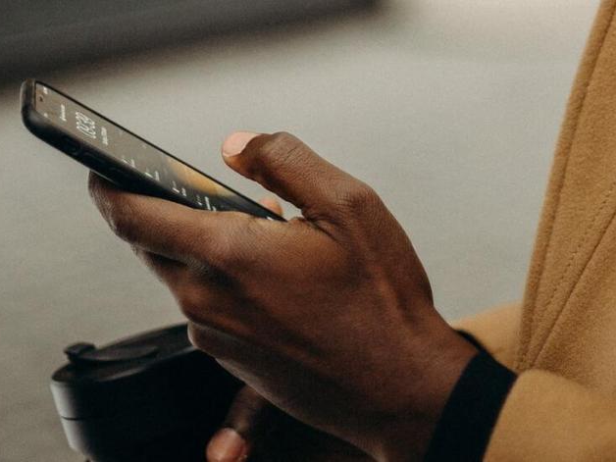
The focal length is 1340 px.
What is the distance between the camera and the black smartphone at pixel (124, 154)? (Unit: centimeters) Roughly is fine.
approx. 58 cm
